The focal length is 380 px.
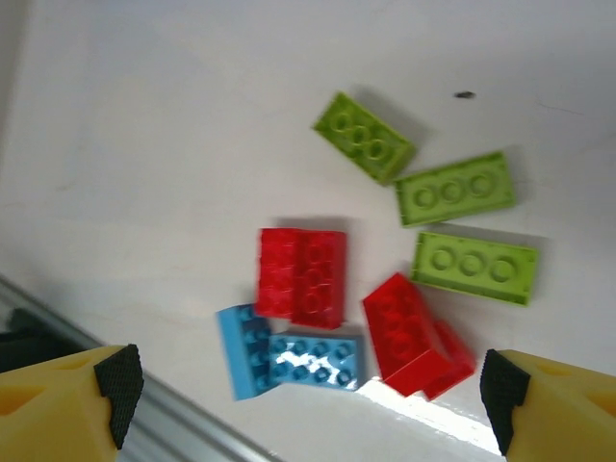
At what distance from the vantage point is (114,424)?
84 millimetres

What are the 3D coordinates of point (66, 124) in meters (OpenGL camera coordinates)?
(-0.294, 0.131, -0.460)

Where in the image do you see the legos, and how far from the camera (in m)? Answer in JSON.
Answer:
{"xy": [300, 277], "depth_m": 0.258}

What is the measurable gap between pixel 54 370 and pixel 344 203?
0.212 meters

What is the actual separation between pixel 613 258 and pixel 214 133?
0.970 feet

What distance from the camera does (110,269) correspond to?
0.395 metres

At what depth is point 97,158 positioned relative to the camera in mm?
422

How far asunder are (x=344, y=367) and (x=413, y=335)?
6.2 cm

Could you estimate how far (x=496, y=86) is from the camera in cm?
22.4

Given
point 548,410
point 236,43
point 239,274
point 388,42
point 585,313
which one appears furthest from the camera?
point 236,43

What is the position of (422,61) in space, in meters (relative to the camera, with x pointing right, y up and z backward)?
(0.076, 0.112, -0.247)

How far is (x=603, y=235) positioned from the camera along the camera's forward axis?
0.193 m

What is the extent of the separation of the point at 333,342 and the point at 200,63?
0.912 feet

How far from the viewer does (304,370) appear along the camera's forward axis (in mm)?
249

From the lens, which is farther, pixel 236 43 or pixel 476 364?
pixel 236 43

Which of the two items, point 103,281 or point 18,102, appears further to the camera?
point 18,102

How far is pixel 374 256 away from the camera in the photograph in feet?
0.829

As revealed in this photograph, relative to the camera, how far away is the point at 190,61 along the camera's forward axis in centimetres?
35.8
